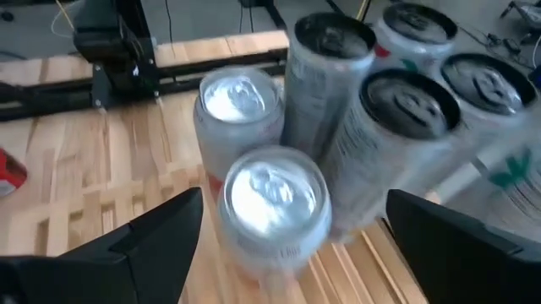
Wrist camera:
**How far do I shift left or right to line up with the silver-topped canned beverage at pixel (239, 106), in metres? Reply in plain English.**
About 0.034 meters to the left.

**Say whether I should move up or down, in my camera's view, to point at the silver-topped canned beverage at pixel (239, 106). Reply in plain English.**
In the picture, up.

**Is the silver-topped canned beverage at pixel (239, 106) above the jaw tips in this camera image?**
Yes.

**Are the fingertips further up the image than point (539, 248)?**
Yes.

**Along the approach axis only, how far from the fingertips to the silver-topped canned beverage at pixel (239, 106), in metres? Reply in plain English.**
Close to 0.080 meters.

